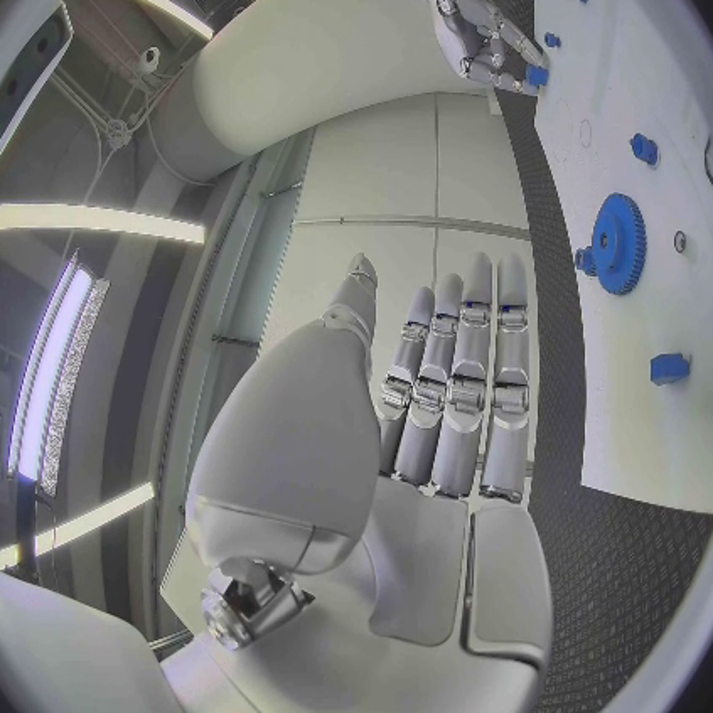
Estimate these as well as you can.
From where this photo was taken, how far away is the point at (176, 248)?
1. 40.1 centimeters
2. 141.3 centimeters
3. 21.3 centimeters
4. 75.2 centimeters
2. 141.3 centimeters

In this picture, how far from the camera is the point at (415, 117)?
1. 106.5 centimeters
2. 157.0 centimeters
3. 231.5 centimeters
1. 106.5 centimeters

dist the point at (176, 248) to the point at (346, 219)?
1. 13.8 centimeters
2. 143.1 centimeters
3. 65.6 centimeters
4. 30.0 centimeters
2. 143.1 centimeters

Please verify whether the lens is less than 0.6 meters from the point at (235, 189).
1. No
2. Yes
1. No

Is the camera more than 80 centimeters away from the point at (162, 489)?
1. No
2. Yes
2. Yes

